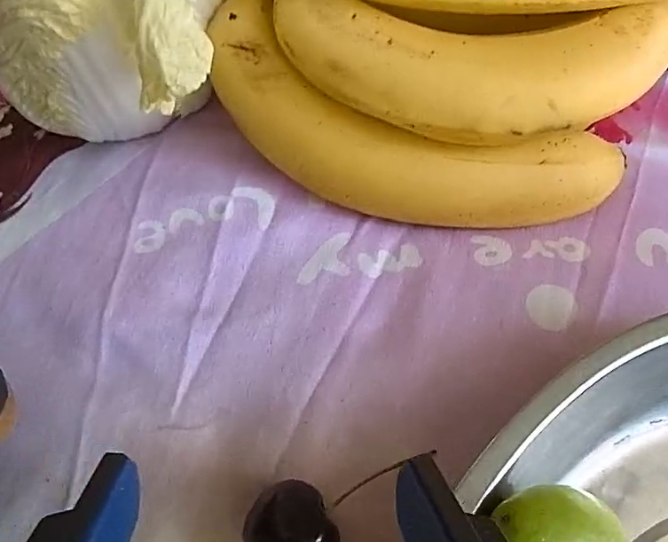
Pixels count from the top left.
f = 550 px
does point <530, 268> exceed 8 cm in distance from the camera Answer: Yes
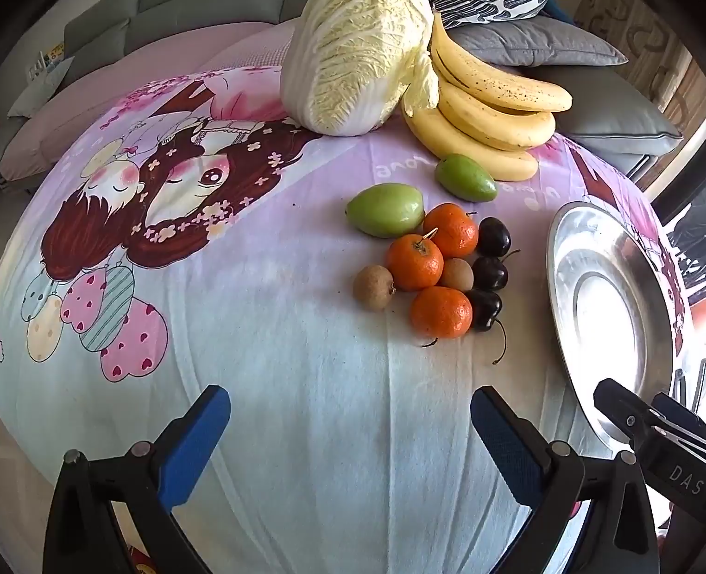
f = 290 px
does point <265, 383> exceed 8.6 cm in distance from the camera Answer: Yes
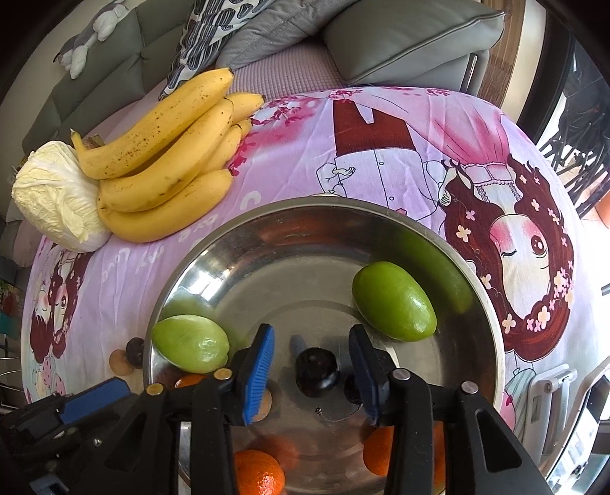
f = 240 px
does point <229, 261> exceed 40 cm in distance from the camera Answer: No
